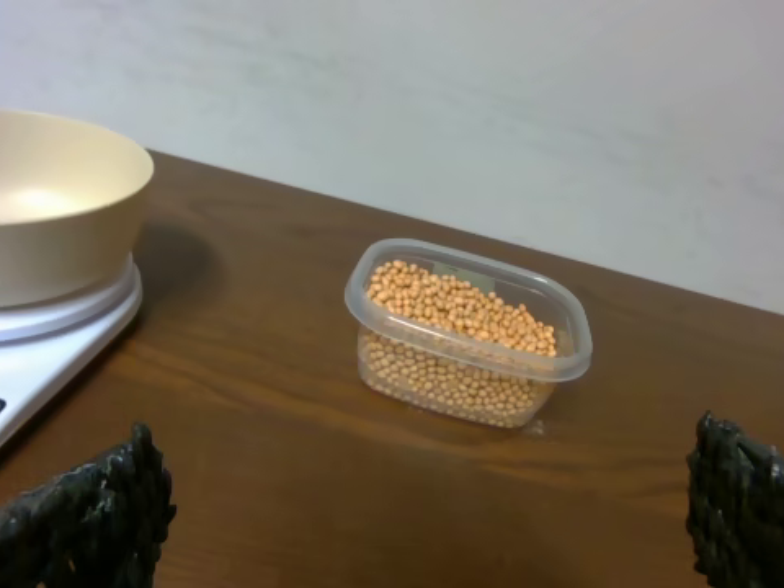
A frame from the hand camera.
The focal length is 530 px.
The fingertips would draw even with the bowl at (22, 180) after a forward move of 28.5 centimetres.
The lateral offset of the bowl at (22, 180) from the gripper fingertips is 27.3 centimetres to the left.
